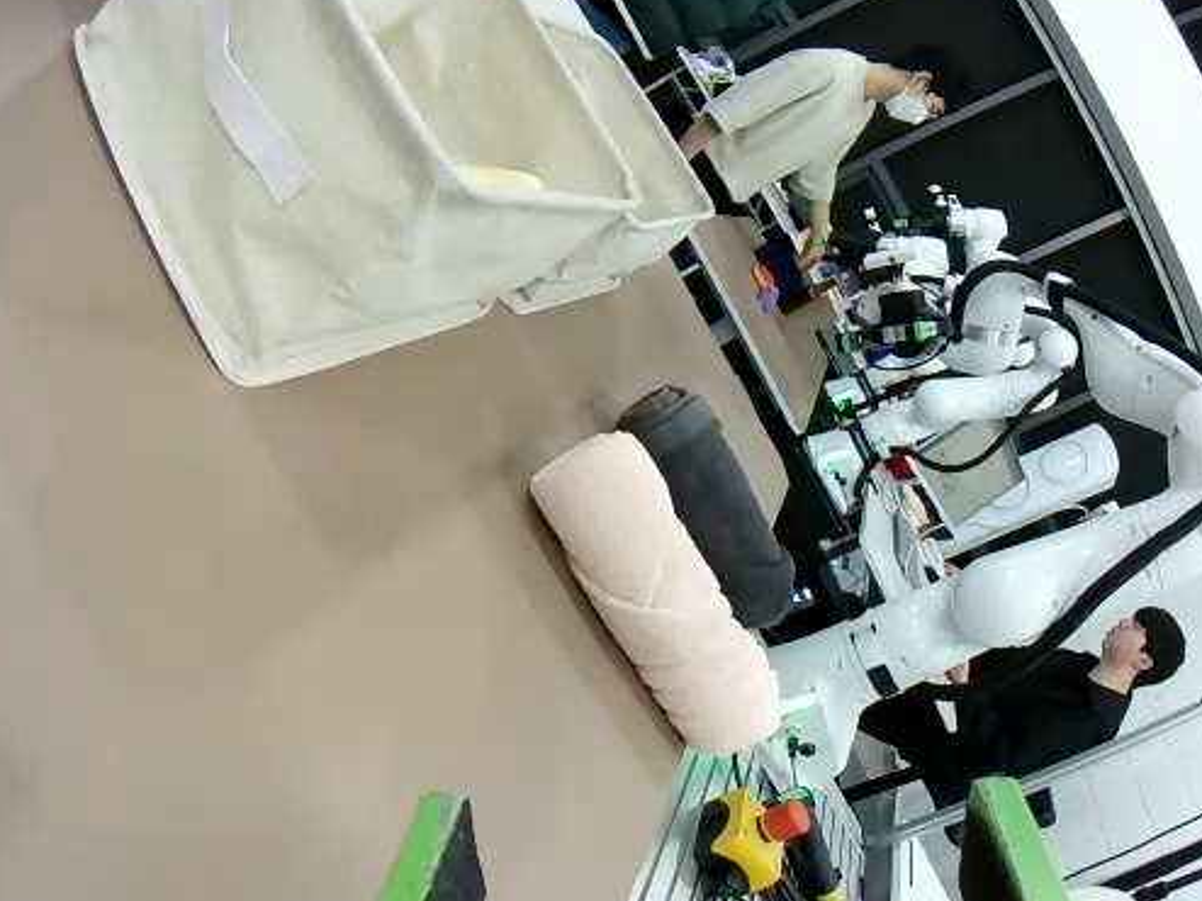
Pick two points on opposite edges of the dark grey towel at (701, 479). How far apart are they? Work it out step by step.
Physical size ≈ 20.5 cm
Edges: (648, 396), (788, 613)
Apparent size = sqrt((788 - 648)^2 + (613 - 396)^2) = 258 px
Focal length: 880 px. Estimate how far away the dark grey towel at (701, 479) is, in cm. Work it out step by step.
Distance from the camera = focal length * physical size / apparent size = 880 * 20.5 / 258 = 69.9 cm
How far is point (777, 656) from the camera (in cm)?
110.9
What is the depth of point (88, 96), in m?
0.293
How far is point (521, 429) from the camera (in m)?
0.561
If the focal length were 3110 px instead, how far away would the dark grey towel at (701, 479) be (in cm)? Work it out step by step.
Distance from the camera = focal length * physical size / apparent size = 3110 * 20.5 / 258 = 247.1 cm
